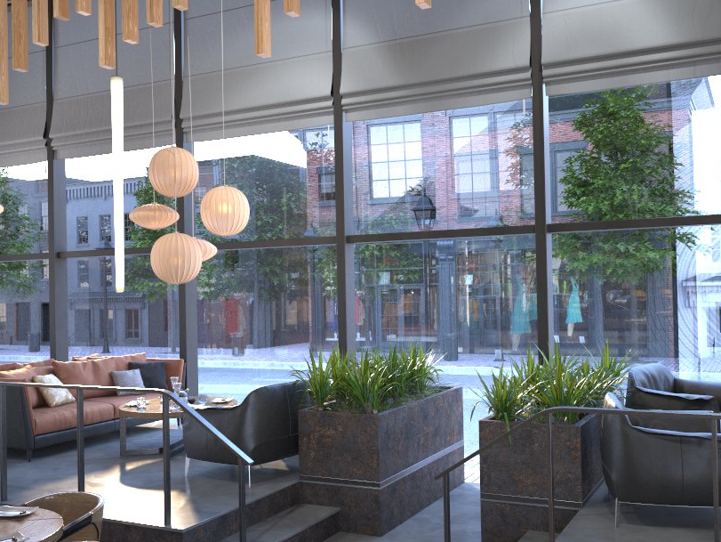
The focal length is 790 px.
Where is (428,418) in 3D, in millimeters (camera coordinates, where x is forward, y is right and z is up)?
(6664, 574, -1252)

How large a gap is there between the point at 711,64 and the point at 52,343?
26.3ft

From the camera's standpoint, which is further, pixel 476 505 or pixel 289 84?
pixel 289 84

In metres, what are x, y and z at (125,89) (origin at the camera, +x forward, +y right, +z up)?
(9.45, -2.79, 2.16)

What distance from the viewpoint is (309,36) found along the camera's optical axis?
830 centimetres

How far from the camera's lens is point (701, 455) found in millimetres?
4548

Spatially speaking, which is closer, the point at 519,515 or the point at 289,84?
the point at 519,515

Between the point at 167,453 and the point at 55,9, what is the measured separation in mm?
3501

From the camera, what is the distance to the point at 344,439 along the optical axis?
234 inches

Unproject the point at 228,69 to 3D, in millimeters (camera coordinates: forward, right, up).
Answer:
(8763, -1452, 2219)

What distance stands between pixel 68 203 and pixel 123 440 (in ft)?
97.7

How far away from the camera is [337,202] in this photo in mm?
8099

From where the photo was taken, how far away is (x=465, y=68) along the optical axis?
744 centimetres

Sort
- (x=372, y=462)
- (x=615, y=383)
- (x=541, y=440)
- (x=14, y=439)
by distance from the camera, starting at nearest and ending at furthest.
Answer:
(x=541, y=440) < (x=372, y=462) < (x=615, y=383) < (x=14, y=439)

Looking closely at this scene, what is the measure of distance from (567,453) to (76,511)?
3187 mm

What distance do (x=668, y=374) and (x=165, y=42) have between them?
6534 millimetres

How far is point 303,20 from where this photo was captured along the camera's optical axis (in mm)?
8339

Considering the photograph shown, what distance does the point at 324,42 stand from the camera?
8212mm

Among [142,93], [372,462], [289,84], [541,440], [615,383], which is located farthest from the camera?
[142,93]

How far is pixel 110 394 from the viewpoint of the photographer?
8.46 metres

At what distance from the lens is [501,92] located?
7.35m

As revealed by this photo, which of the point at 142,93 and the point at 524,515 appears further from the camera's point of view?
the point at 142,93

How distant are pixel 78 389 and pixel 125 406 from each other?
7.04 ft
